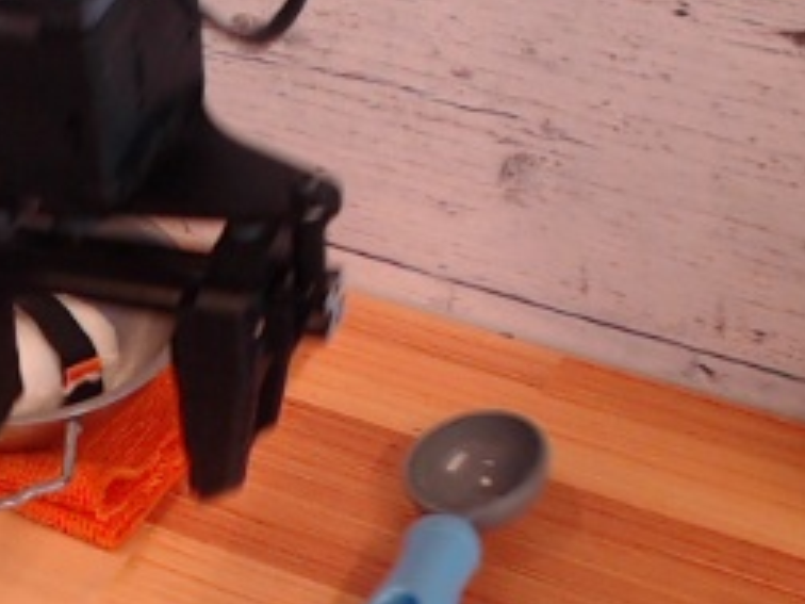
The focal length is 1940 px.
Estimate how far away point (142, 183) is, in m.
0.345
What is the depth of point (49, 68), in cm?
32.5
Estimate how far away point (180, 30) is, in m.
0.352
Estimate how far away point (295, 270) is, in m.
0.347
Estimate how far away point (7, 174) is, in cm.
34.4
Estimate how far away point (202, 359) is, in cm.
35.3
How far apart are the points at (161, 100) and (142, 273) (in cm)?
3.1
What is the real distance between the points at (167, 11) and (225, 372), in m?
0.065
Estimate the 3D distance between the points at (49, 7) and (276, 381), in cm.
9.9
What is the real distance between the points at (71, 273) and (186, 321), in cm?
2.8
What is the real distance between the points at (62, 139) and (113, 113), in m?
0.010
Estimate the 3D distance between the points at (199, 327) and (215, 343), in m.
0.004
